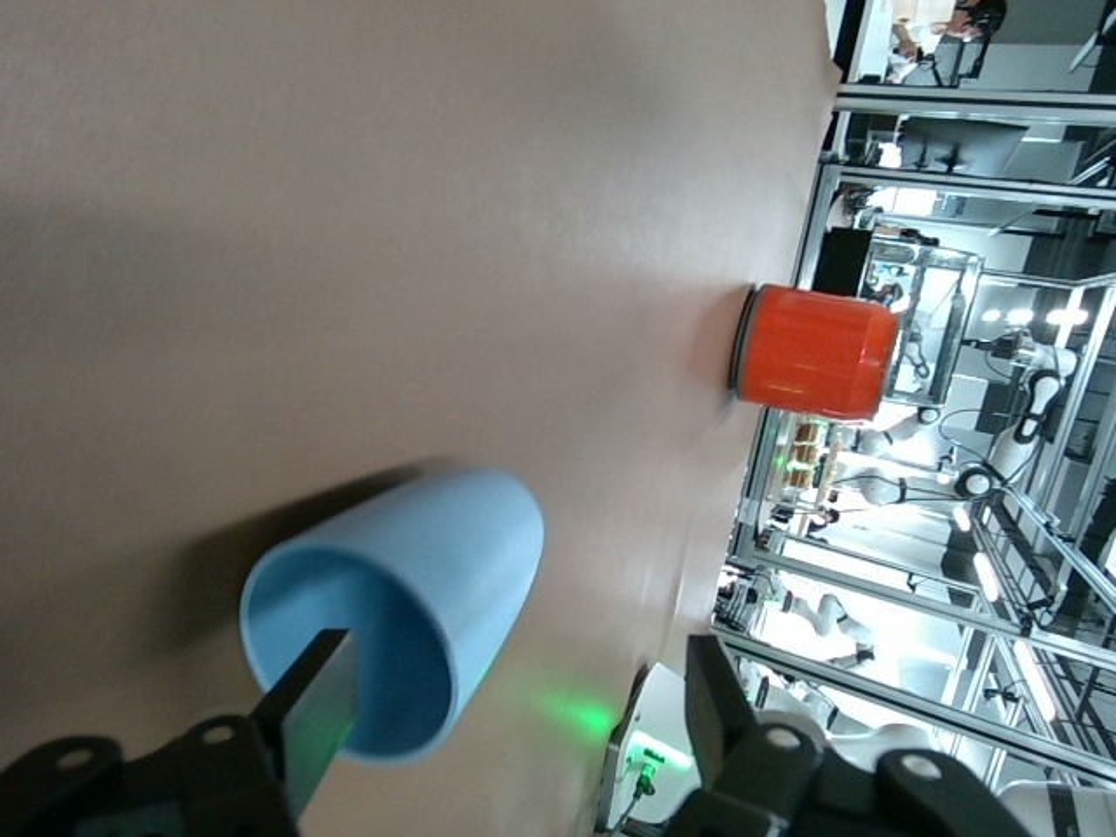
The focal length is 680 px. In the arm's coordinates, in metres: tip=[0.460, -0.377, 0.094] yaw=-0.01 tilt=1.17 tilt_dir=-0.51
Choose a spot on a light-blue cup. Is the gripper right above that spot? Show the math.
Light-blue cup: pixel (428, 565)
Spot straight below the gripper: (215, 559)
Gap right in the picture ≈ 0.029 m
Gap up in the picture ≈ -0.005 m
Picture right, in the arm's axes = (cos(yaw), sin(yaw)) = (cos(-0.01), sin(-0.01)) = (1.000, -0.010)
Picture up, in the arm's axes = (-sin(yaw), cos(yaw)) = (0.010, 1.000)
Move = gap right × picture right + gap up × picture up = 0.029 × (1.000, -0.010) + (-0.005) × (0.010, 1.000) = (0.029, -0.005) m
Target = tip + move = (0.460, -0.377) + (0.029, -0.005) = (0.489, -0.382) m
Length of the move = √(0.029² + (-0.005)²) = 0.029 m
Lined up (within 0.02 m)? 0.029 ≥ 0.02, so no
